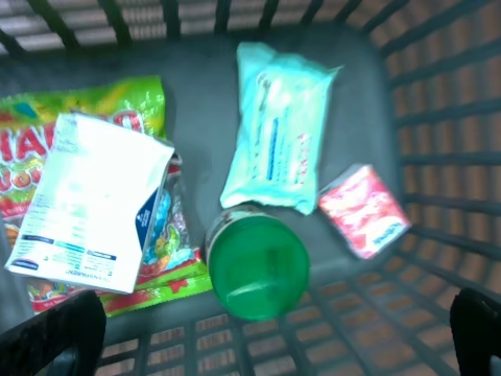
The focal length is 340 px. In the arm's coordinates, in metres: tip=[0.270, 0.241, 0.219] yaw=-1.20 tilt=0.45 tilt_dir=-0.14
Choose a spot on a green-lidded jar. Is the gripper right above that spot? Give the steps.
Green-lidded jar: at (259, 265)
Going straight down, the gripper lands at: (230, 225)
Gap right in the image ≈ 0.017 m
Gap up in the image ≈ -0.023 m
Image right, in the arm's axes = (cos(yaw), sin(yaw)) = (cos(-1.20), sin(-1.20)) = (0.362, -0.932)
Image up, in the arm's axes = (-sin(yaw), cos(yaw)) = (0.932, 0.362)
Move = gap right · image right + gap up · image up = 0.017 · (0.362, -0.932) + (-0.023) · (0.932, 0.362) = (-0.015, -0.024) m
New position = tip + move = (0.270, 0.241) + (-0.015, -0.024) = (0.255, 0.217) m
Length of the move = √((-0.015)² + (-0.024)²) = 0.028 m
Lined up (within 0.02 m)? 0.028 ≥ 0.02, so no
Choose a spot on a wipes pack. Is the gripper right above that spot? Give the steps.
Wipes pack: at (284, 81)
Going straight down, the gripper lands at: (230, 225)
Gap right in the image ≈ 0.044 m
Gap up in the image ≈ 0.105 m
Image right, in the arm's axes = (cos(yaw), sin(yaw)) = (cos(-1.20), sin(-1.20)) = (0.362, -0.932)
Image up, in the arm's axes = (-sin(yaw), cos(yaw)) = (0.932, 0.362)
Move = gap right · image right + gap up · image up = 0.044 · (0.362, -0.932) + 0.105 · (0.932, 0.362) = (0.114, -0.003) m
New position = tip + move = (0.270, 0.241) + (0.114, -0.003) = (0.384, 0.238) m
Length of the move = √(0.114² + (-0.003)²) = 0.114 m
Lined up (within 0.02 m)? 0.114 ≥ 0.02, so no
